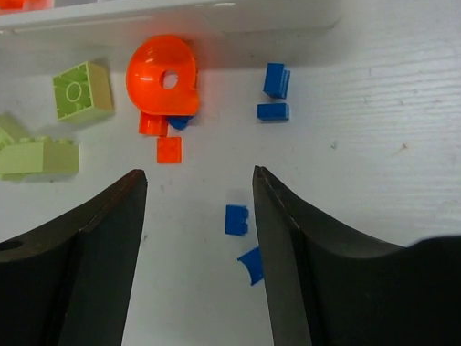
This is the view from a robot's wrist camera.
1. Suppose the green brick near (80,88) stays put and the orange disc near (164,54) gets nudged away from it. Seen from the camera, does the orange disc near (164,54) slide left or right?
right
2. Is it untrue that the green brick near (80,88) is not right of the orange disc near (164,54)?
no
